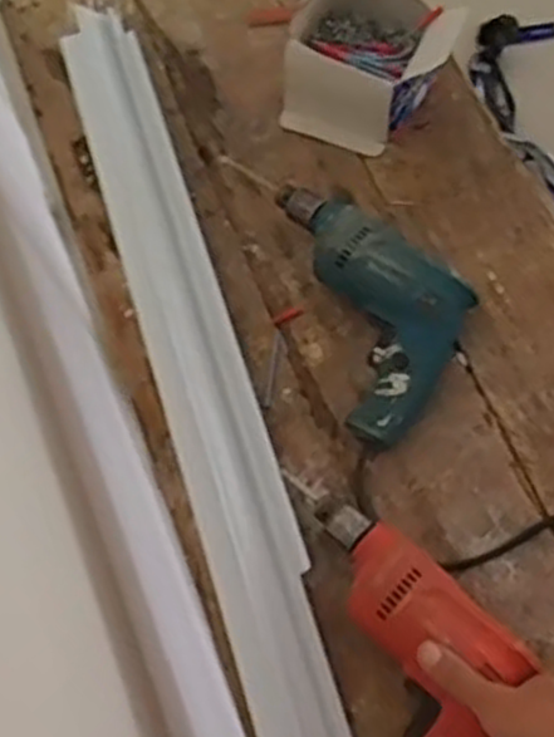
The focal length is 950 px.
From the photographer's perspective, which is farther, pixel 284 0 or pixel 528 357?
pixel 284 0

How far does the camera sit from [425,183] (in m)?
0.930

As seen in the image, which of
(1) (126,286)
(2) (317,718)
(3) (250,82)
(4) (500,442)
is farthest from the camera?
(3) (250,82)

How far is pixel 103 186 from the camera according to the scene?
3.095ft

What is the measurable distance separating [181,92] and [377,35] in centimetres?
21.3

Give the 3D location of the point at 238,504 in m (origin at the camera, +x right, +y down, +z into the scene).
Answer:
(-0.031, 0.111, 0.785)

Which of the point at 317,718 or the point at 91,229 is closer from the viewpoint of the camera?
the point at 317,718

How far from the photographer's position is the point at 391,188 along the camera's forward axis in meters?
0.930

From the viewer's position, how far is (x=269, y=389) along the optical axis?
2.803 feet

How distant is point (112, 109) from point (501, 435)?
19.96 inches

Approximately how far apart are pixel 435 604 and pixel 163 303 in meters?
0.367

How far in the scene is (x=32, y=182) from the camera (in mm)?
1383

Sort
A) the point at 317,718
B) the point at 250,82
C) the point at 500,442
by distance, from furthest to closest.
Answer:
the point at 250,82, the point at 500,442, the point at 317,718

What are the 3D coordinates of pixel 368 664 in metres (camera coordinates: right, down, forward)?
(0.072, 0.232, 0.744)

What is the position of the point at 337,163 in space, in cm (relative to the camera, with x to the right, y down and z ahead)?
(6.1, -20.7, 94.6)

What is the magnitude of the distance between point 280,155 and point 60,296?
0.485 meters

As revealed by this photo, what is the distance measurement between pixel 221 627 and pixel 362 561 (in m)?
0.131

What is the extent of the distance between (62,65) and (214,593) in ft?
1.939

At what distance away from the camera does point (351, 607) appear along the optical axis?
0.731 m

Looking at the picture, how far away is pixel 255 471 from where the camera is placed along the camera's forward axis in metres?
0.797

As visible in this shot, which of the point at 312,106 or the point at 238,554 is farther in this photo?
the point at 312,106

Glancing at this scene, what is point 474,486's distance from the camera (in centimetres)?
80.1

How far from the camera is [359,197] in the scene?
0.931 meters
